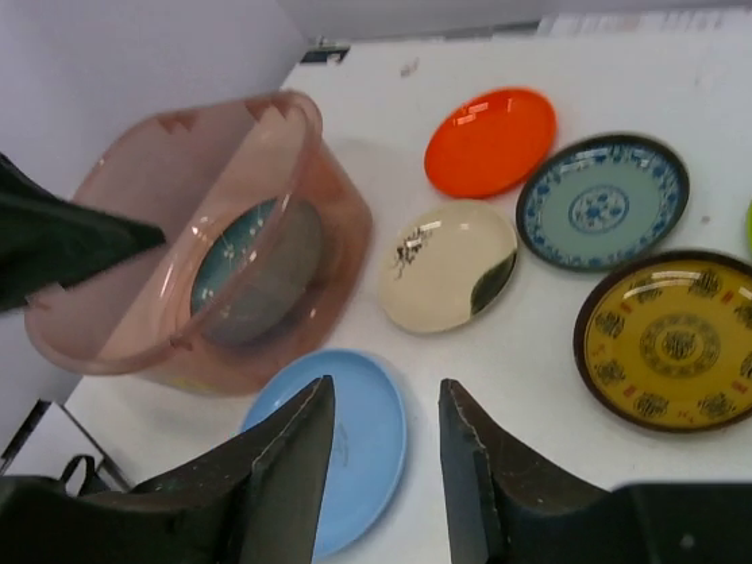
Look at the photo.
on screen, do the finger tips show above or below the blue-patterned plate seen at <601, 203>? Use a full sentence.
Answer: In the photo, the finger tips are below the blue-patterned plate seen at <601, 203>.
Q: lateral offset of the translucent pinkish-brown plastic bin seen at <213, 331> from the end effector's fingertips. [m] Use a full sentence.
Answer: Centering the tool tip on the translucent pinkish-brown plastic bin seen at <213, 331> calls for a sideways translation of 0.172 m to the left.
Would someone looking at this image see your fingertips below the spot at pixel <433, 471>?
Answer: No.
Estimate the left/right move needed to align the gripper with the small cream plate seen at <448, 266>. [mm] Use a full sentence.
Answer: The TCP must translate sideways to align with the small cream plate seen at <448, 266>, by 46 mm to the right.
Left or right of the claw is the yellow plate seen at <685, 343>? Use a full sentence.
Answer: To reach the yellow plate seen at <685, 343>, the hand has to go right.
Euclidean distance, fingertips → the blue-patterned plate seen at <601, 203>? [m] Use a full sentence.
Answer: The gap between the jaw tips and the blue-patterned plate seen at <601, 203> is about 0.408 m.
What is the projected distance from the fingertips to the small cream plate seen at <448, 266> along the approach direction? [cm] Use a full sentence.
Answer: The approach depth from the fingertips to the small cream plate seen at <448, 266> is about 31.2 cm.
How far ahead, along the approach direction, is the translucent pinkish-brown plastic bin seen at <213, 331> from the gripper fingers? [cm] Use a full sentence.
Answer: The approach depth from the fingertips to the translucent pinkish-brown plastic bin seen at <213, 331> is about 22.1 cm.
